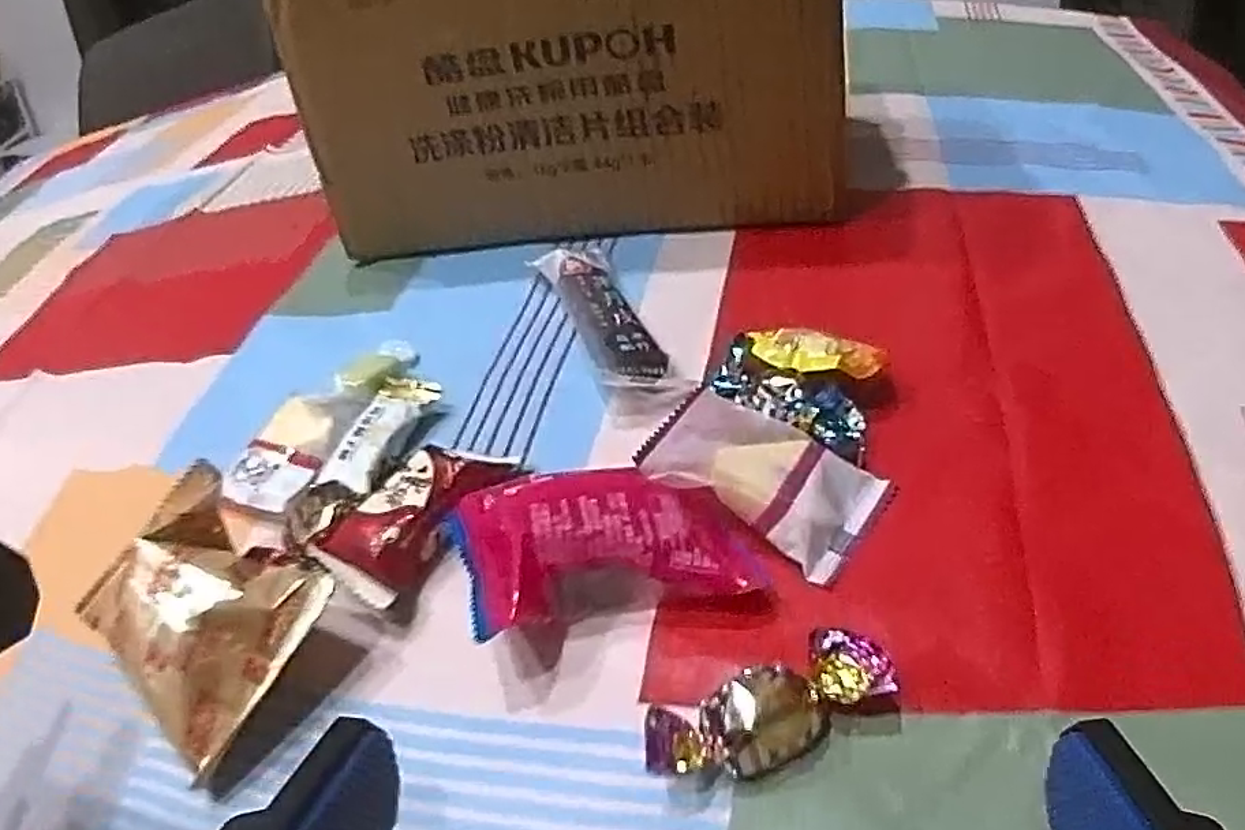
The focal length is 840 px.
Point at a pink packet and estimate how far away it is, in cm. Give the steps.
Position in the image: (523, 533)
Endpoints: (467, 566), (729, 517)
Size in the image = √((729 − 467)² + (566 − 517)²) = 267 px
Physical size ≈ 6.8 cm
Depth = focal length × physical size / size in the image = 840 × 6.8 / 267 = 21.4 cm
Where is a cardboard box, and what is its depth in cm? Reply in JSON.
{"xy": [608, 52], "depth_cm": 29.2}
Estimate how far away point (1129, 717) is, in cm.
17.8
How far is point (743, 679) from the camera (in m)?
0.18
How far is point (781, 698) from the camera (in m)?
0.17
